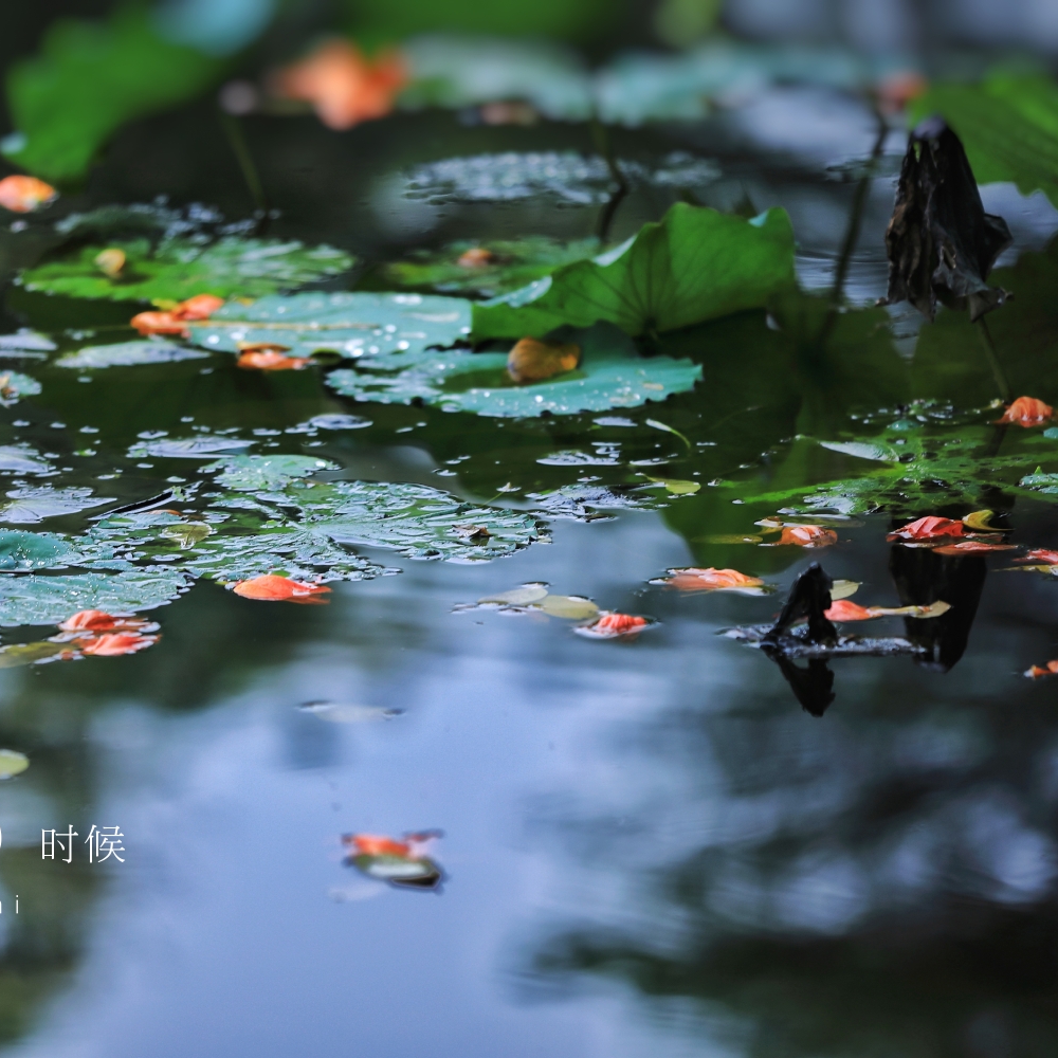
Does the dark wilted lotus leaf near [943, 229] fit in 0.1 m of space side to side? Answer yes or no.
yes
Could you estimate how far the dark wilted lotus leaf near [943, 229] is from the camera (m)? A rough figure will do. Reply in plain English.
Looking through the camera, the dark wilted lotus leaf near [943, 229] is about 1.4 m away.
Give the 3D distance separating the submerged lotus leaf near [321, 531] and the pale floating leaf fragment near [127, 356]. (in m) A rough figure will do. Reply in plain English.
The distance from the submerged lotus leaf near [321, 531] to the pale floating leaf fragment near [127, 356] is 0.4 m.
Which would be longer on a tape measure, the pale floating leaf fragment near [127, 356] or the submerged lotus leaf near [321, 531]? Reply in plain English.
Between the pale floating leaf fragment near [127, 356] and the submerged lotus leaf near [321, 531], the physically larger object is the submerged lotus leaf.
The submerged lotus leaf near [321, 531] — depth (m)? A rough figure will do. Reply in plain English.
The depth at the submerged lotus leaf near [321, 531] is 1.3 m.
